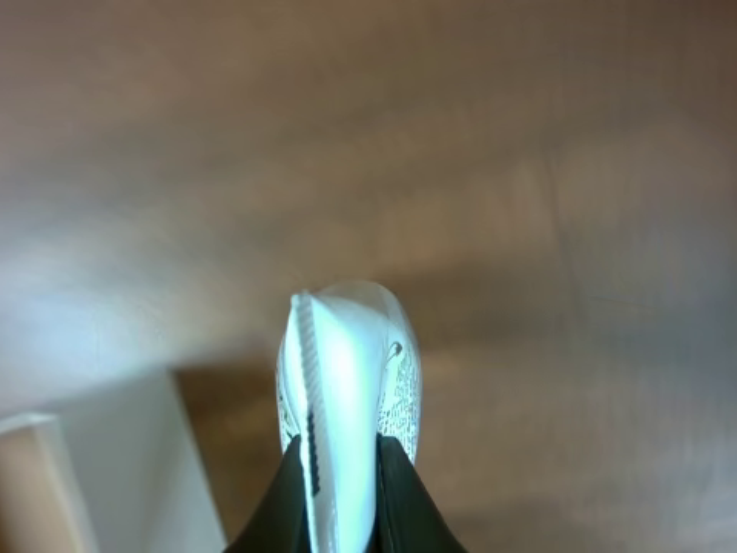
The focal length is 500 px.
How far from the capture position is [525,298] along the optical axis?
282mm

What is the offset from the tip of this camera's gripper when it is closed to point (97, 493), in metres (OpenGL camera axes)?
(-0.111, -0.056, -0.109)

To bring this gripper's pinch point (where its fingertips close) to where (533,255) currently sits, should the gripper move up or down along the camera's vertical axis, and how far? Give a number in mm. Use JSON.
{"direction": "up", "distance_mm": 46}

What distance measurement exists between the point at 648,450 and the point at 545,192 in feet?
0.50

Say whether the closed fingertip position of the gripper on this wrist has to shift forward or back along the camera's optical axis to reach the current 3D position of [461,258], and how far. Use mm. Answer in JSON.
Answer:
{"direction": "forward", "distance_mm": 191}

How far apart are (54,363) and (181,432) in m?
0.10

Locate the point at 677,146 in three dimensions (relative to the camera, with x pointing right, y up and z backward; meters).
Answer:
(0.172, 0.072, -0.278)

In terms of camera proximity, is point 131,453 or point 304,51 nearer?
point 131,453

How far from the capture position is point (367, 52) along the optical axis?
293 mm

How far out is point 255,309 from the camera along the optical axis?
11.59 inches

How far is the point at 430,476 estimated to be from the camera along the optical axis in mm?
284

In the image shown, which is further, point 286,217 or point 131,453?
point 286,217

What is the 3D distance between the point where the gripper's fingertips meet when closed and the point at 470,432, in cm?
20.4

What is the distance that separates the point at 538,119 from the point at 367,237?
118 millimetres

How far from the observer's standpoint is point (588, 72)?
283mm

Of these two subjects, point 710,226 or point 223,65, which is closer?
point 710,226

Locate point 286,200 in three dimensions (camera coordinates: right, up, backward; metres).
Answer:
(-0.049, 0.045, -0.295)

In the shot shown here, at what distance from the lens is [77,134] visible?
0.31 meters

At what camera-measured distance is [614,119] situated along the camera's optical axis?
28.1 cm

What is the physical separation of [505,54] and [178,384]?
27.3 centimetres

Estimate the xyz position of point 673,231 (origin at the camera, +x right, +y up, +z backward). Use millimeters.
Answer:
(169, 25, -277)

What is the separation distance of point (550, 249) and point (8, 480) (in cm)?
35.6

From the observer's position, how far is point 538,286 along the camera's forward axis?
28.2 centimetres

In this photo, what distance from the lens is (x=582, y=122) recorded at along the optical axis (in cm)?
28.3

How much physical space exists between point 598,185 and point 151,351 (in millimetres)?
278
